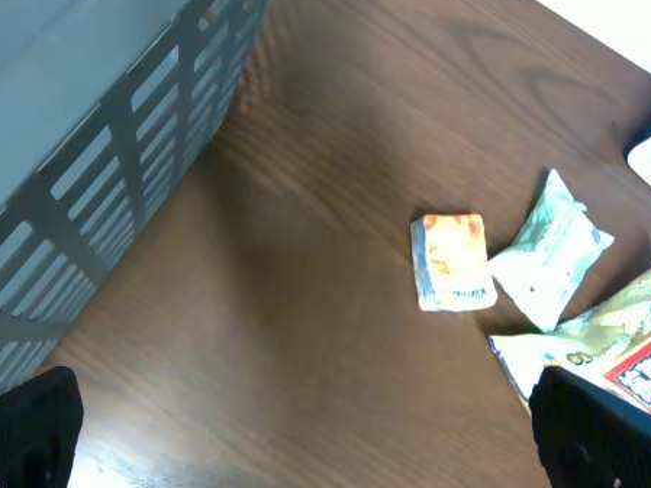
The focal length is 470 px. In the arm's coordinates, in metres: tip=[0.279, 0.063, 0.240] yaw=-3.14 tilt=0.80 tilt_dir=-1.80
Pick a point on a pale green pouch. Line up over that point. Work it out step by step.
Pale green pouch: pixel (541, 265)
Spot straight below the gripper: (214, 385)
Offset right in the picture ≈ 0.246 m
Offset up in the picture ≈ 0.094 m
Picture right, in the arm's axes = (cos(yaw), sin(yaw)) = (cos(-3.14), sin(-3.14)) = (-1.000, -0.002)
Picture up, in the arm's axes = (-sin(yaw), cos(yaw)) = (0.002, -1.000)
Move = offset right × picture right + offset up × picture up = 0.246 × (-1.000, -0.002) + 0.094 × (0.002, -1.000) = (-0.246, -0.094) m
Goal = tip + move = (0.279, 0.063) + (-0.246, -0.094) = (0.033, -0.031) m
Length of the move = √((-0.246)² + (-0.094)²) = 0.263 m
Lined up to begin with (within 0.02 m)? 0.263 ≥ 0.02, so no
